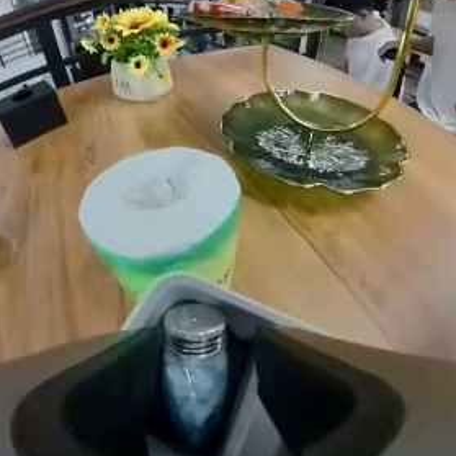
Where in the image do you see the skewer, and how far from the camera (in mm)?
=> I don't see any skewer in this image.
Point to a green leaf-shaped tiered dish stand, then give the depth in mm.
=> (x=312, y=141), 319 millimetres
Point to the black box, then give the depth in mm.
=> (x=30, y=113), 378 millimetres
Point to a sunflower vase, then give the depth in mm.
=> (x=134, y=58), 368 millimetres
